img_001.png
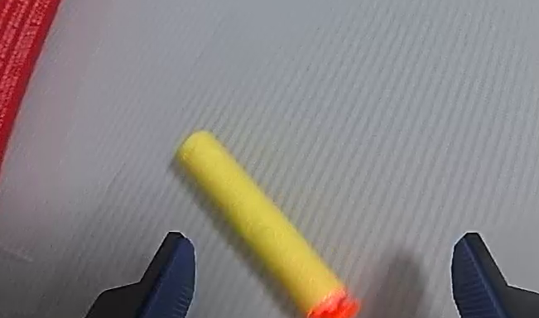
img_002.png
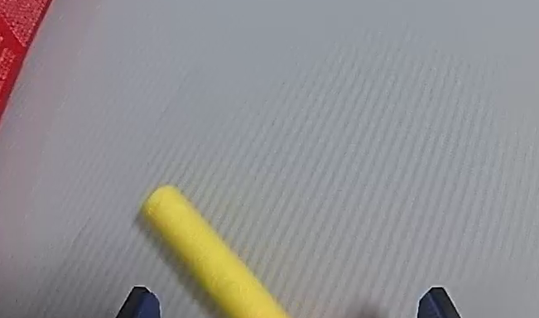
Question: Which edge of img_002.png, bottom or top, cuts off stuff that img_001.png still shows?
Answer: bottom

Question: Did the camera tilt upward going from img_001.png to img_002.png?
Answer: yes

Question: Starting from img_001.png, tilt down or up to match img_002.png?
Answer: up

